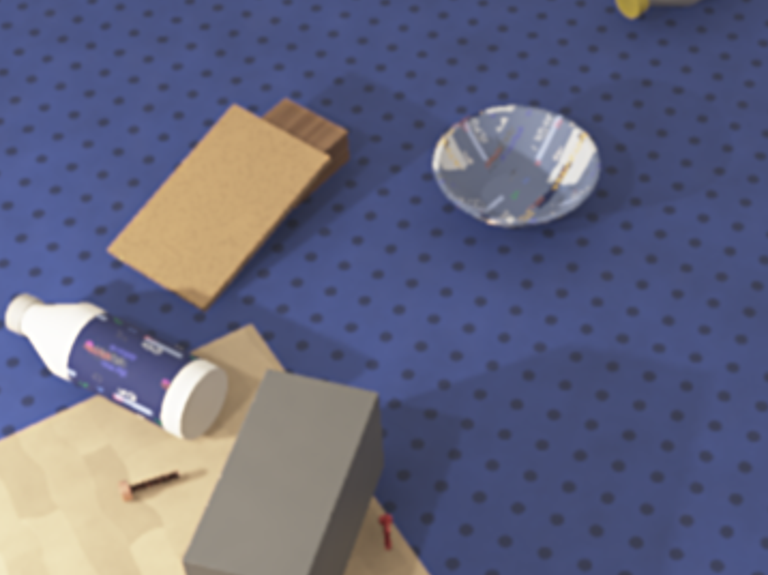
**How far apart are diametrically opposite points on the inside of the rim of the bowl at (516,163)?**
128 mm

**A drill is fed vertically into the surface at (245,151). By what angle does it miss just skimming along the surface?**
76 deg

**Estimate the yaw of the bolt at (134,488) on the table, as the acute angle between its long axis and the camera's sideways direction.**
19 deg

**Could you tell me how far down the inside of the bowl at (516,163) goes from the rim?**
40 mm

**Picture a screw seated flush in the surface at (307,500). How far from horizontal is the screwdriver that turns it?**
90 deg

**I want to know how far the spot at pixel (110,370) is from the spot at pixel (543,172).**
409 mm

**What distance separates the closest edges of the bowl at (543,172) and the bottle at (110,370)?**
237 mm

